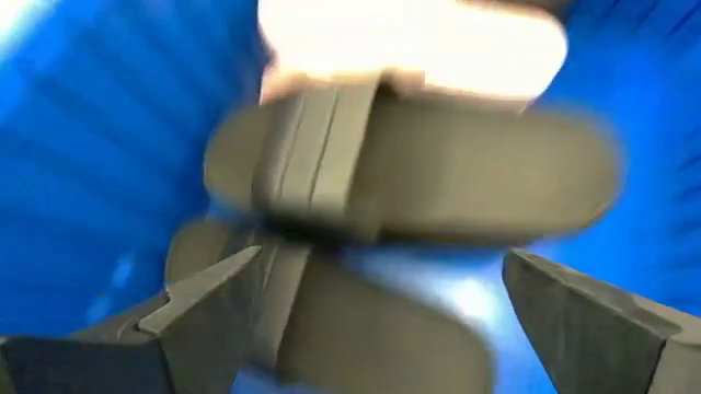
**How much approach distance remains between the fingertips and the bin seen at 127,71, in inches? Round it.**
4 inches.

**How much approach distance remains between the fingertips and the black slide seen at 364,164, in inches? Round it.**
5 inches.

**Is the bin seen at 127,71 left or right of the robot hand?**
Left.

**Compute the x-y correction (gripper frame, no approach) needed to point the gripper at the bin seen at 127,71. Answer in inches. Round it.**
5 inches to the left, 2 inches up.

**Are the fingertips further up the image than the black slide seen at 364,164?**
No.

